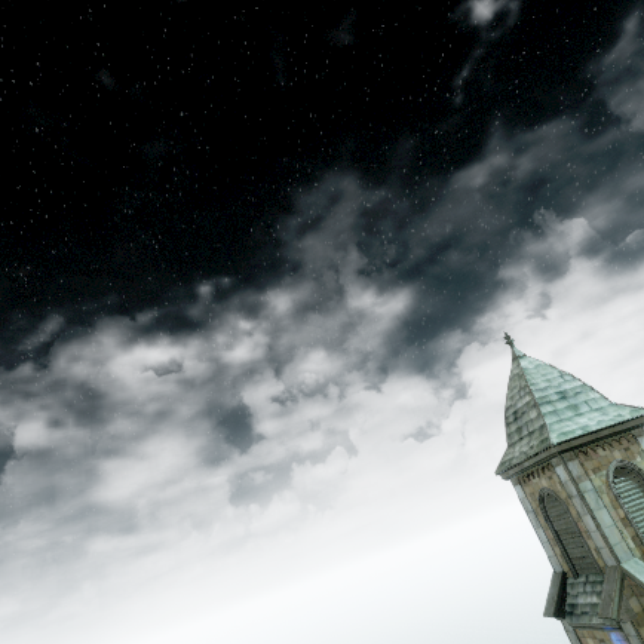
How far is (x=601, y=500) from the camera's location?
20936 mm

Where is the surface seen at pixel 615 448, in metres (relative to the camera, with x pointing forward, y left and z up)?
(22.18, -13.42, -5.81)

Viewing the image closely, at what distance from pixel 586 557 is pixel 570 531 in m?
1.07

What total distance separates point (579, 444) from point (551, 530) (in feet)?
15.6

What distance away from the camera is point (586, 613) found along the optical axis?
21186mm

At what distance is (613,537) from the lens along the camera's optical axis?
20.3m

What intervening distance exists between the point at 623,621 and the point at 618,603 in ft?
1.94

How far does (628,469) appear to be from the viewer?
71.7 ft

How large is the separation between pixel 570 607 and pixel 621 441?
7.72 metres

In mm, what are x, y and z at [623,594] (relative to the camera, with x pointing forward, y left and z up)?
(19353, -11762, -10568)

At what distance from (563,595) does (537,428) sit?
7427 millimetres

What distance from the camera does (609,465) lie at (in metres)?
21.8

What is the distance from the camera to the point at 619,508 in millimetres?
20862

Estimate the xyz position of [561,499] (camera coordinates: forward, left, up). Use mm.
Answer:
(22279, -10924, -8062)

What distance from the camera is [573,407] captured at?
23523mm

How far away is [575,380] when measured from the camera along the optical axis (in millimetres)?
24755

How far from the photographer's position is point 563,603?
22748 mm
